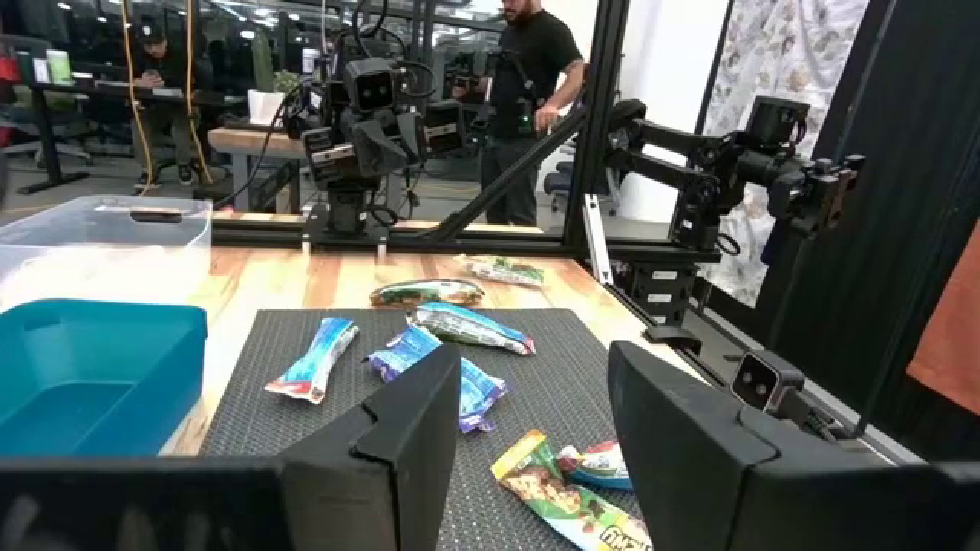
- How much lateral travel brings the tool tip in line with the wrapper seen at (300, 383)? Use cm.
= left 16.1
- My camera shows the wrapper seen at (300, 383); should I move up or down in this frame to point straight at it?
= down
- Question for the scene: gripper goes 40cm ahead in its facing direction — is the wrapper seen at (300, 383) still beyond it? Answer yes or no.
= No
